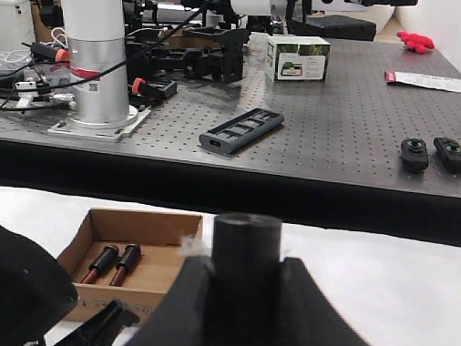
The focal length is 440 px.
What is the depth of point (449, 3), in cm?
158.5
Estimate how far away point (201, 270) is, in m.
0.10
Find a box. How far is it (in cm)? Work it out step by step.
Location: (296, 58)
Edges: (266, 57), (328, 60)
Size in pixels = sqrt((328 - 266)^2 + (60 - 57)^2) = 62 px
Real size: about 16.2 cm
Distance = focal length * real size / size in pixels = 440 * 16.2 / 62 = 115.0 cm
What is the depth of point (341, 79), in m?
1.22
